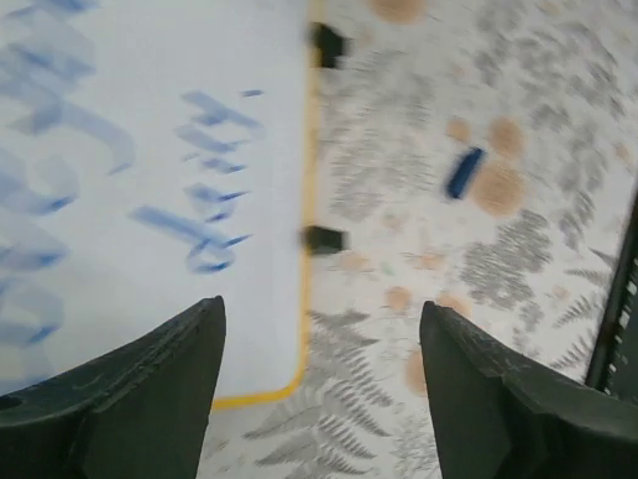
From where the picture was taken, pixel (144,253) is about 9.9 in away.
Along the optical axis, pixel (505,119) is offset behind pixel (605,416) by 13.6 in.
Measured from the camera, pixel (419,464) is 14.6 in away.
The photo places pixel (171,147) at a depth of 10.7 in.
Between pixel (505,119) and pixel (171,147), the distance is 10.6 in.
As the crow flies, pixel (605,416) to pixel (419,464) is 13.0 in.
